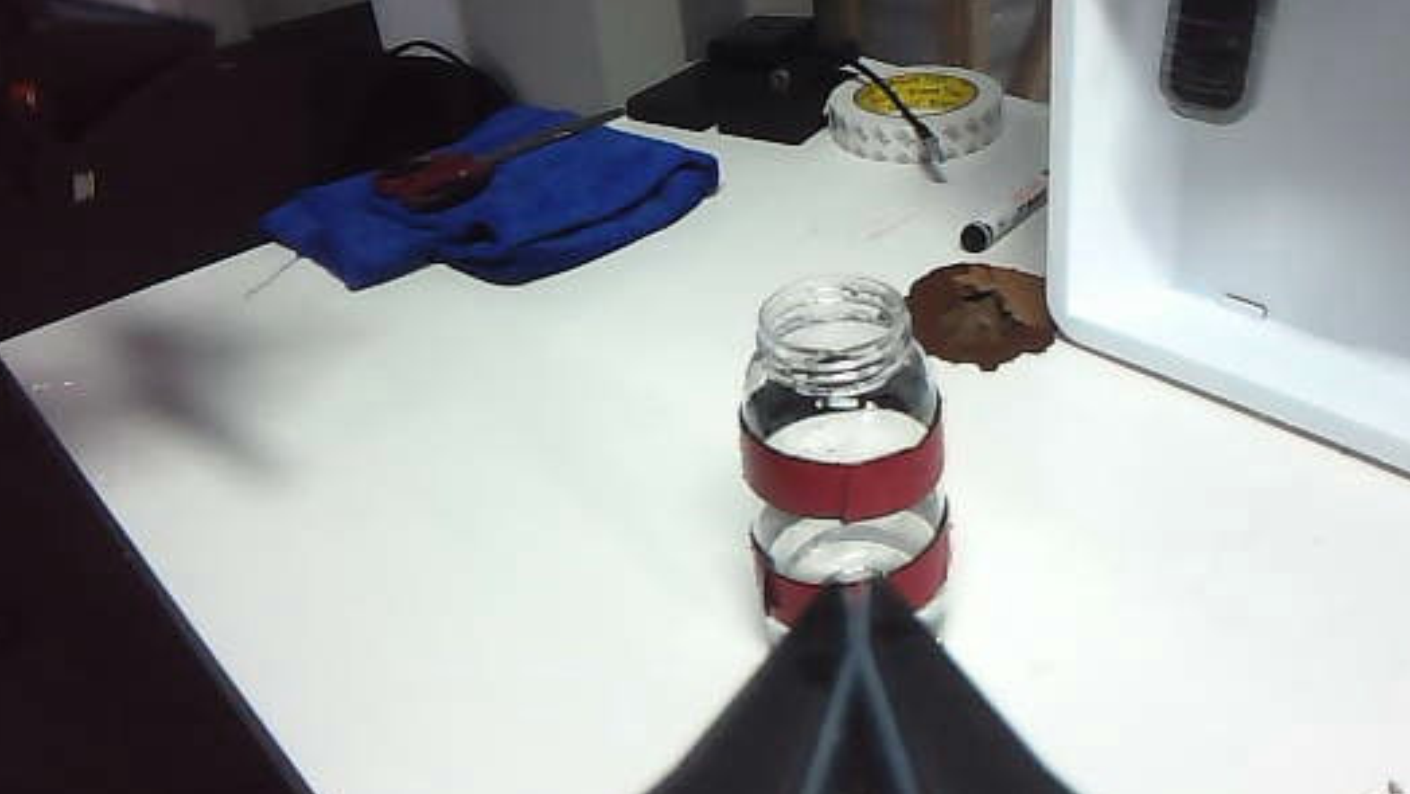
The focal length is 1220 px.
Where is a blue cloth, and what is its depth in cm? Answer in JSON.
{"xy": [582, 197], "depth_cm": 69.8}
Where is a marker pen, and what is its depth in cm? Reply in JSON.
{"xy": [983, 232], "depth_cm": 66.8}
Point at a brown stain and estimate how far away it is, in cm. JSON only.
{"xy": [983, 313], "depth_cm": 61.1}
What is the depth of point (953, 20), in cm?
264.6
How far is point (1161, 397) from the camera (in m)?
0.536
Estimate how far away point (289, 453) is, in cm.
55.4
